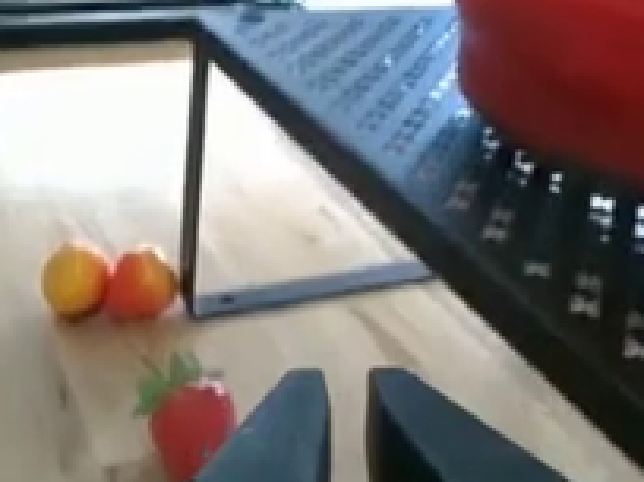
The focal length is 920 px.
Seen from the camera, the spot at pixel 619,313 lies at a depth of 188mm.
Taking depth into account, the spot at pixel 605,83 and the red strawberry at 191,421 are 180mm apart.
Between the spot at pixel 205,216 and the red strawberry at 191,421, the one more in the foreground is the red strawberry at 191,421.
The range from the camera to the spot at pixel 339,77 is 300mm.
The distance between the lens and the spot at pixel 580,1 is 201mm.
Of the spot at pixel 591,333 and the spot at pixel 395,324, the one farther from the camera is the spot at pixel 395,324.
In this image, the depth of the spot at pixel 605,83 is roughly 213mm.
